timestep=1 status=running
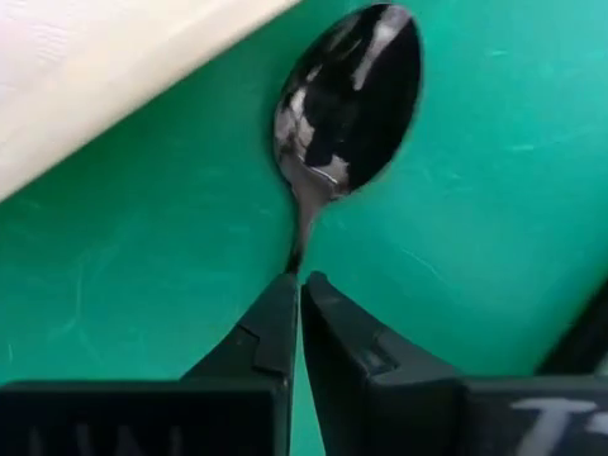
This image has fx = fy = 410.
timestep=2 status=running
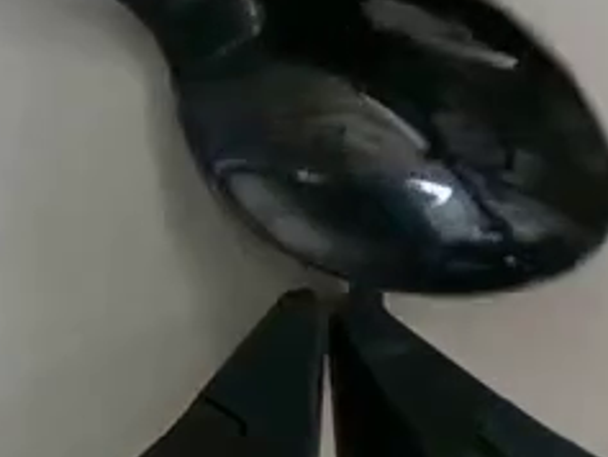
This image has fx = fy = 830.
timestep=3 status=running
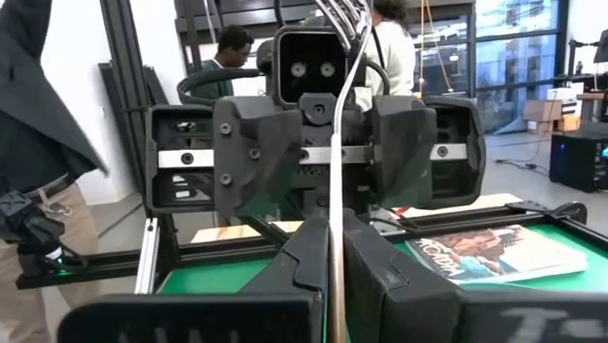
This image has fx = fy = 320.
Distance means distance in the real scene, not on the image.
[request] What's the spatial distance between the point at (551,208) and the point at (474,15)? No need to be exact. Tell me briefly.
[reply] approx 4.78 m
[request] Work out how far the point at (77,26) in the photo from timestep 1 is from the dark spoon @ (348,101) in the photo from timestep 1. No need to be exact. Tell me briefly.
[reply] About 0.07 m.
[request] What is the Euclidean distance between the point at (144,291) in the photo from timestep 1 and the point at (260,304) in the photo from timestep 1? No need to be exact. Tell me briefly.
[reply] roughly 0.05 m
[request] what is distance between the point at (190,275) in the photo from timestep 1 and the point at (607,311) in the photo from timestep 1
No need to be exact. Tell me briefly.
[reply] Looks like 0.14 m.
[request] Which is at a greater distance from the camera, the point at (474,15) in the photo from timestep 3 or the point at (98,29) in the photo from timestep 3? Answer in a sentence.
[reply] The more distant is the point at (474,15) in the photo from timestep 3.
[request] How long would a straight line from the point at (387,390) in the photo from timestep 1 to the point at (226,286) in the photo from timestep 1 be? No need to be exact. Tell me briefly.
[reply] Around 0.08 m, point to point.
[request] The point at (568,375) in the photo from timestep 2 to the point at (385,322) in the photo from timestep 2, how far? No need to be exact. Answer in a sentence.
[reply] That's roughly 0.03 m.
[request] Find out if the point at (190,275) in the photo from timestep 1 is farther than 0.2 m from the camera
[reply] No
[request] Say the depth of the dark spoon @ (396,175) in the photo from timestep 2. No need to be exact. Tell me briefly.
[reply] 0.10 m, roughly.
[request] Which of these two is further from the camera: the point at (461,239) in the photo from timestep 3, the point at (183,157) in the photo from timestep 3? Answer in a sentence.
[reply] The point at (461,239) in the photo from timestep 3 is more distant.
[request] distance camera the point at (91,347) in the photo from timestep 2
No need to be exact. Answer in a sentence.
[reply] That's 0.10 m.
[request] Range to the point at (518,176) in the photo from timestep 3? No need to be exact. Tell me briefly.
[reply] Depth: 3.20 m.
